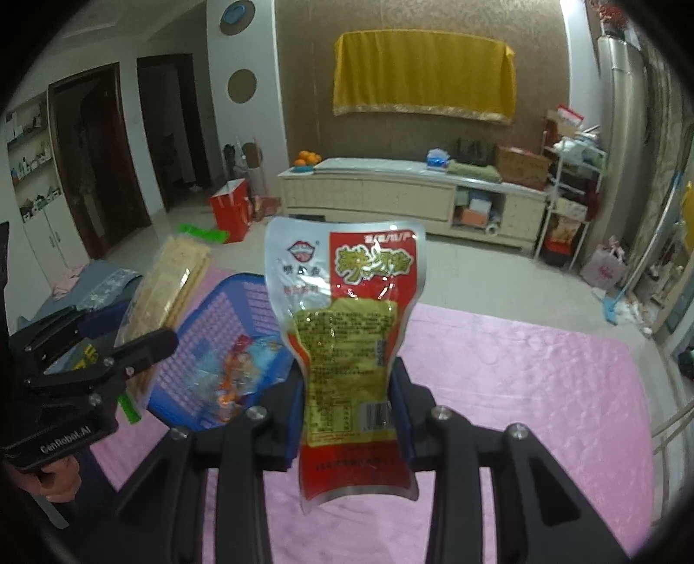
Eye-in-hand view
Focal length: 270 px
Question: Depth of the crackers at <174, 282> from the viewer? Report lengths in mm.
Answer: 145

Question: So how far away from us is the basket at <243, 304> in this picture? Report lengths in mm.
Answer: 427

Question: How much extra distance from the camera does pixel <205, 143> have compared with pixel <370, 363>? Report lengths in mm.
Answer: 2487

Question: which is nearer, pixel <207, 208> or the pink quilted cloth at <521, 369>
Answer: pink quilted cloth at <521, 369>

